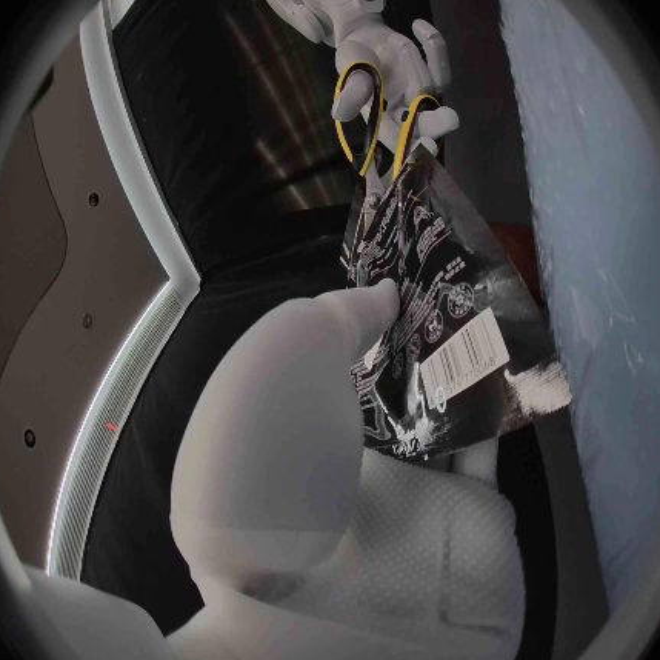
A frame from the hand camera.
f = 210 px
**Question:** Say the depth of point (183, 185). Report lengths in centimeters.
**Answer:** 88.6 cm

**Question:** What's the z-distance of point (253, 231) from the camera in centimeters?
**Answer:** 109.5 cm

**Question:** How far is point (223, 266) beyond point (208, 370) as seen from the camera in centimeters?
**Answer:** 38.8 cm

